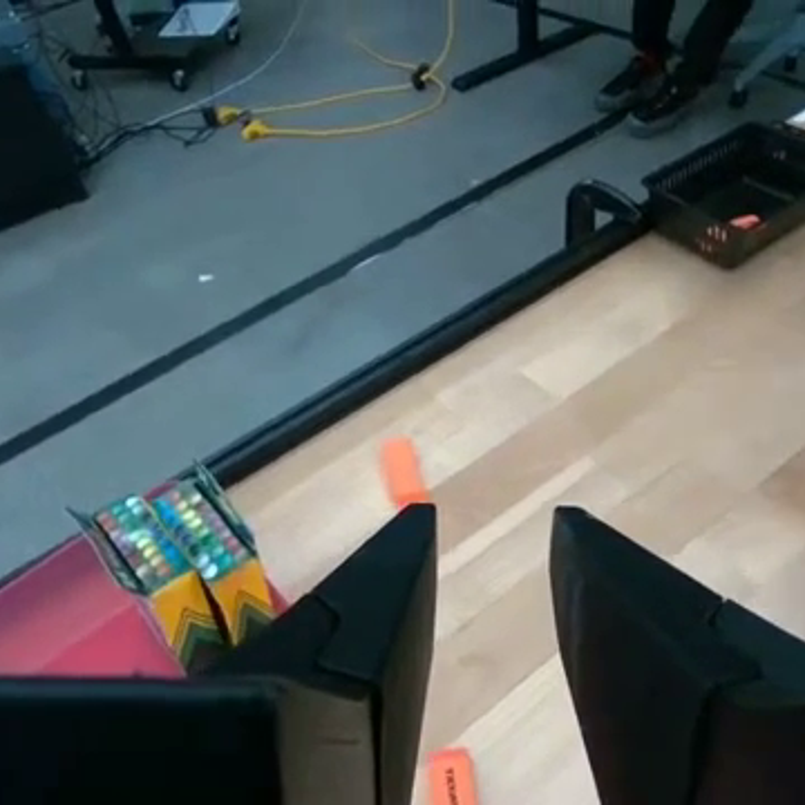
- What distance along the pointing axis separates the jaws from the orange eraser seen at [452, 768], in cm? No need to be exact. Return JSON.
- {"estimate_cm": 19}
